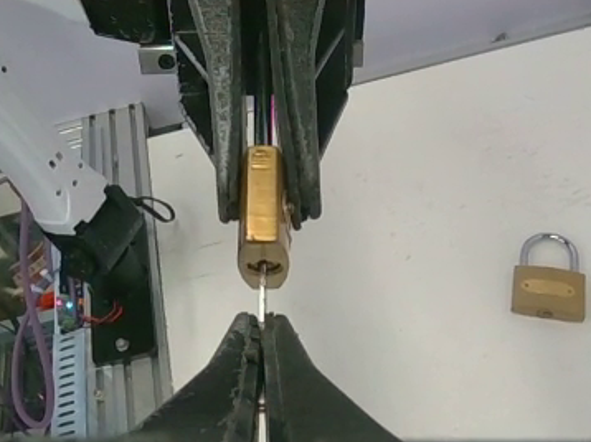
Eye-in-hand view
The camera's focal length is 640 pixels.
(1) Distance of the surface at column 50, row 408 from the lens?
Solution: 64.3 centimetres, roughly.
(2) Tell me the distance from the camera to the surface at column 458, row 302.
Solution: Depth: 65.6 centimetres.
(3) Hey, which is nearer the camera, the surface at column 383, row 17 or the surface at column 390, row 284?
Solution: The surface at column 390, row 284 is nearer the lens.
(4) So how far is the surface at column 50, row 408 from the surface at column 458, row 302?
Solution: My estimate is 43.2 centimetres.
